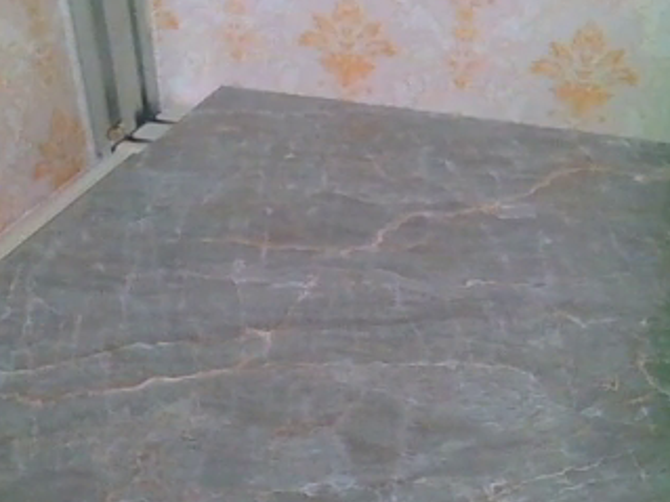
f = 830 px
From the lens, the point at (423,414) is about 28 centimeters away.
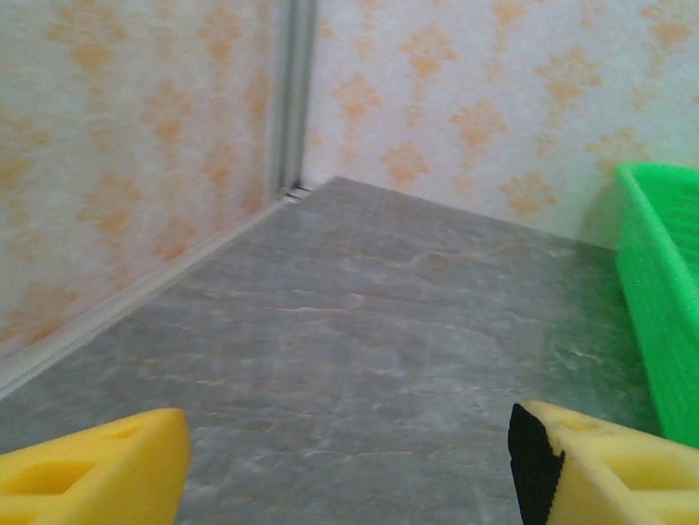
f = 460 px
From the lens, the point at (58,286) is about 33 centimeters away.
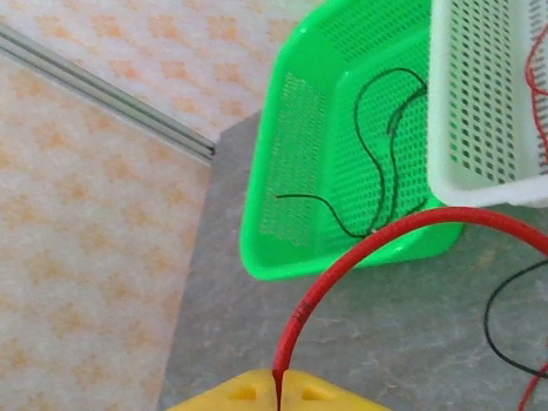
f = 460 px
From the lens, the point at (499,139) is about 40 centimeters away.
